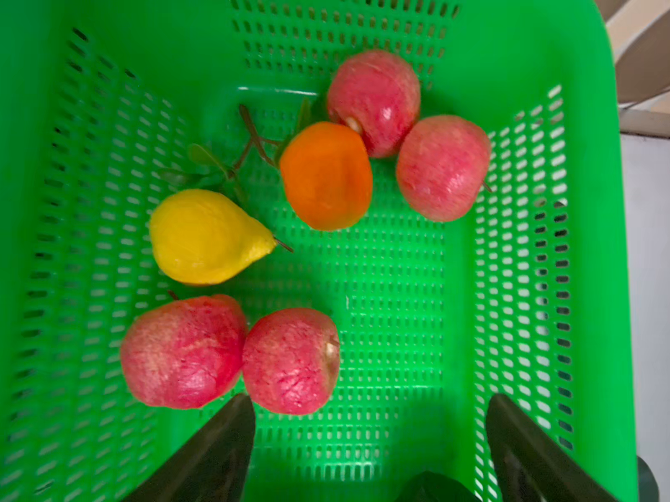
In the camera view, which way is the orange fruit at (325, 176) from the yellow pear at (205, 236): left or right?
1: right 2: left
1: right
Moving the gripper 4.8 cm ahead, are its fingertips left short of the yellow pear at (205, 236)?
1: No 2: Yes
2: Yes
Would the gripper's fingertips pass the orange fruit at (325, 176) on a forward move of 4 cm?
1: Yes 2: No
2: No
